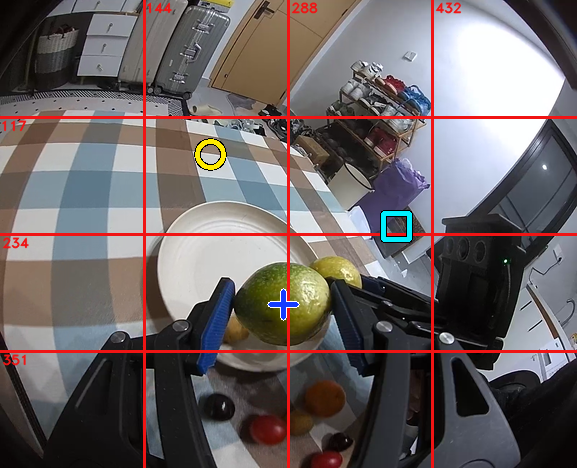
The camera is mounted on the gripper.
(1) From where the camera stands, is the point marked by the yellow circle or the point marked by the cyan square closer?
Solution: the point marked by the yellow circle
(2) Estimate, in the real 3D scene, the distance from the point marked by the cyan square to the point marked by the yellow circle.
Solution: about 1.436 m
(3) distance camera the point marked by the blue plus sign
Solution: about 0.098 m
